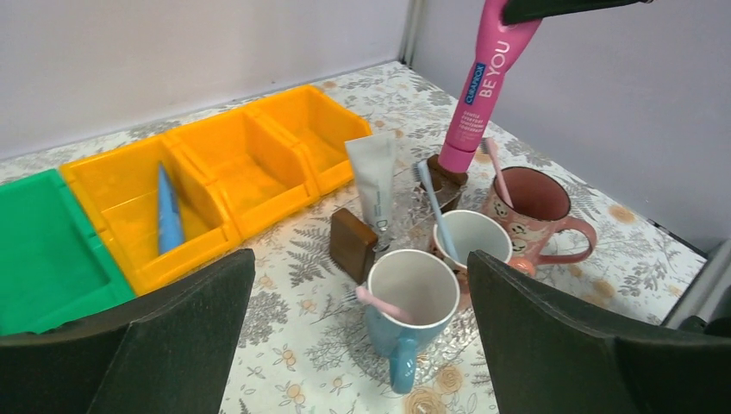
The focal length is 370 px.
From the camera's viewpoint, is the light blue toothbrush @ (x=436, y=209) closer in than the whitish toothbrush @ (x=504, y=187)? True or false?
True.
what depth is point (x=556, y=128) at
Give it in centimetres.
I'd say 72.5 centimetres.
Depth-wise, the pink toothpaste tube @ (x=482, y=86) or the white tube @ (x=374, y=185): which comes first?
It looks like the pink toothpaste tube is nearer.
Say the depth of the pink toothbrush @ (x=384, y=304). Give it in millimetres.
The depth is 310 millimetres.
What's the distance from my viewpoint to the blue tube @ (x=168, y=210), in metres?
0.447 metres.
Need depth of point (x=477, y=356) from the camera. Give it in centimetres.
Roughly 40.4 centimetres.
